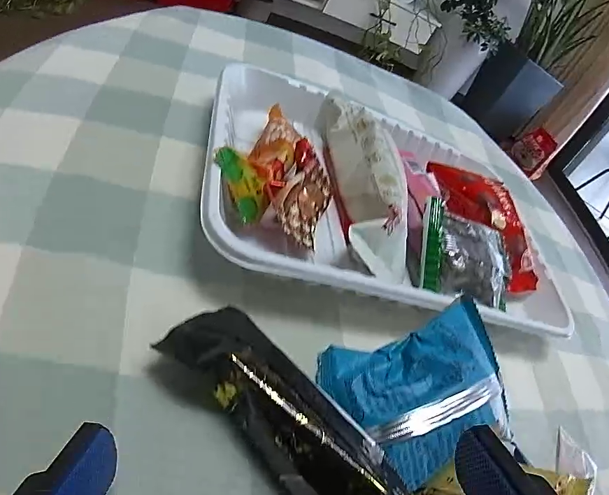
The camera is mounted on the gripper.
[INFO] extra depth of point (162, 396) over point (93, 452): 2.5 in.
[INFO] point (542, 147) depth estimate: 80.9 in.
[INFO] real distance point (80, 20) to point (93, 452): 70.3 in.
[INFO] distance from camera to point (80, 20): 53.4 in.
